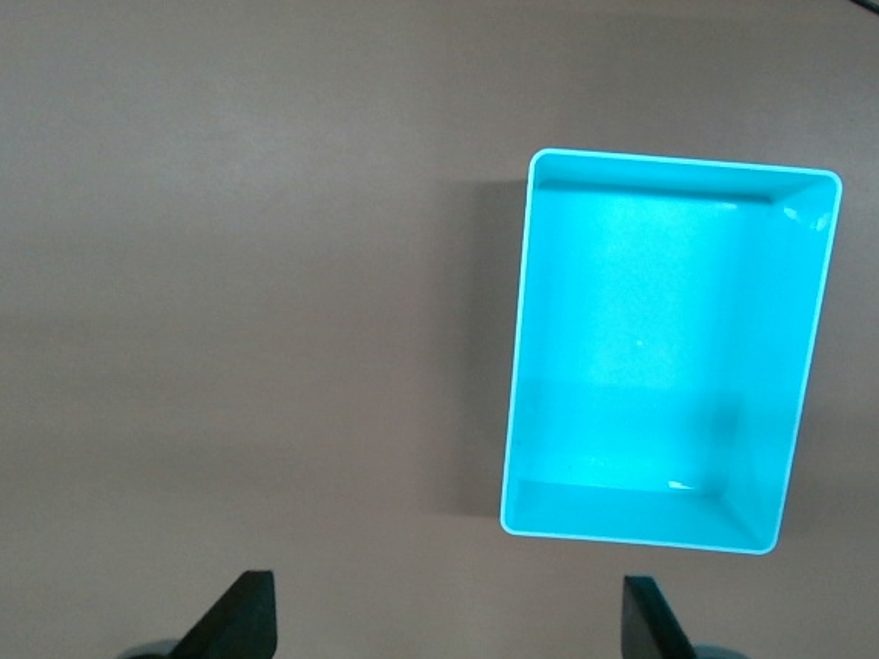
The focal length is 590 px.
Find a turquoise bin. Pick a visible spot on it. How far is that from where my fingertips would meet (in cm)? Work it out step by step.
Where the fingertips would meet: pixel (454, 586), depth ≈ 16.4 cm
Turquoise bin: pixel (676, 272), depth ≈ 56.8 cm
Ahead = object depth - fingertip depth = 56.8 - 16.4 = 40.4 cm
Right of the fingertips ≈ 18.6 cm
Down from the fingertips ≈ -15.4 cm
Total distance = sqrt(ahead^2 + right^2 + down^2) = sqrt(40.4^2 + 18.6^2 + (-15.4)^2) = 47.1 cm
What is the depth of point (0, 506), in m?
0.636
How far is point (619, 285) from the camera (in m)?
0.572
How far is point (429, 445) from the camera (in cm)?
60.9
